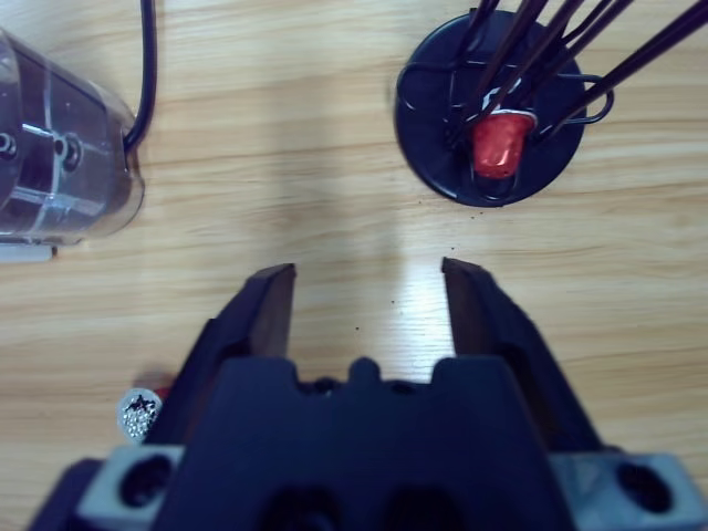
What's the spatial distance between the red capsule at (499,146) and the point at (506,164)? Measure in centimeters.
approx. 0.9 centimeters
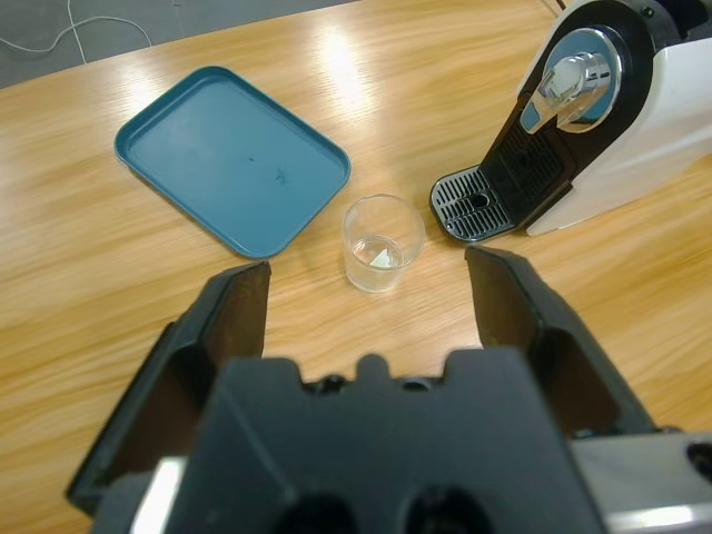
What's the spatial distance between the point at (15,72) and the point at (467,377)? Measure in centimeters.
approx. 213.8 centimeters
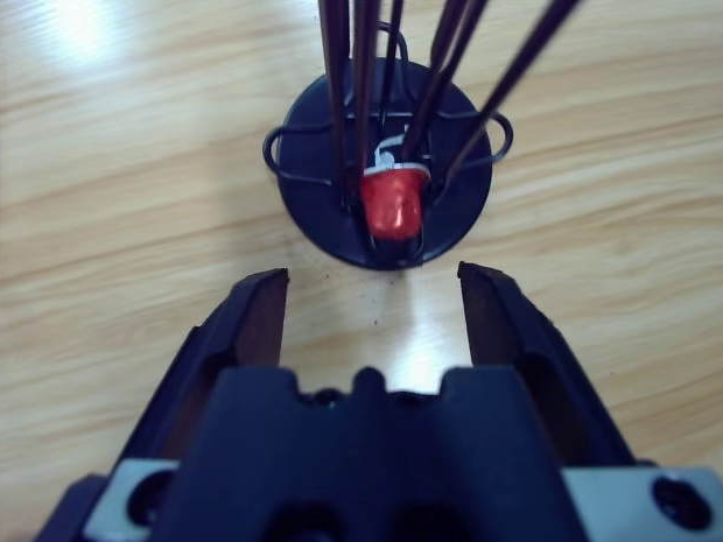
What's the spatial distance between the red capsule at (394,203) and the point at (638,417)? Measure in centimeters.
approx. 17.6 centimeters
